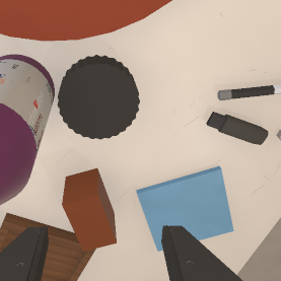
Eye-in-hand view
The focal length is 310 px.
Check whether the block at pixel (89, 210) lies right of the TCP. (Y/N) N
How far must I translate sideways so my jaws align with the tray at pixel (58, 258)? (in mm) Left: 50 mm
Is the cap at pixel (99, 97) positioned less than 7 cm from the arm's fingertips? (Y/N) N
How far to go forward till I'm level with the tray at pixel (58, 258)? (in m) 0.162 m
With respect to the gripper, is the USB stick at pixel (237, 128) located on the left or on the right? Right
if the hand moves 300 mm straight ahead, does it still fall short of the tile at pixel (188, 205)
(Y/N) N
